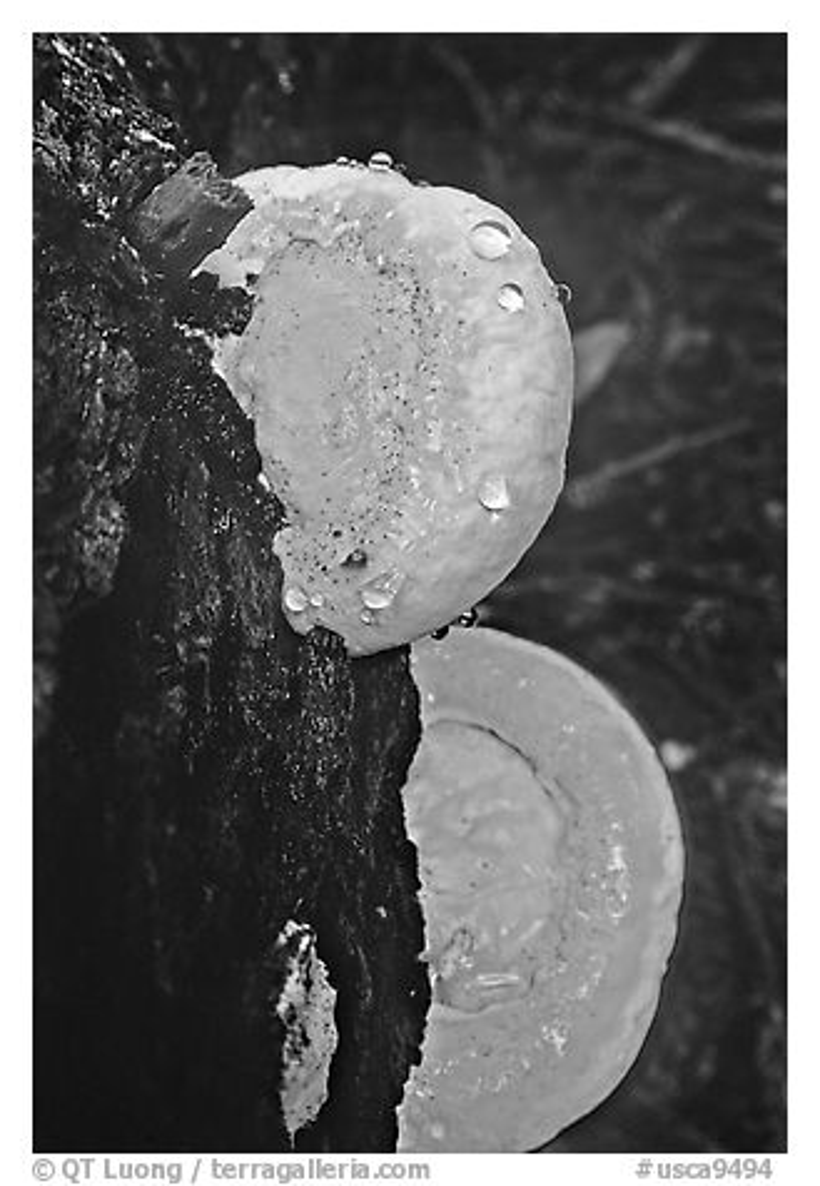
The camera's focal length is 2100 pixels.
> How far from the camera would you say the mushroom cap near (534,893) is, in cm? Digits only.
40.0
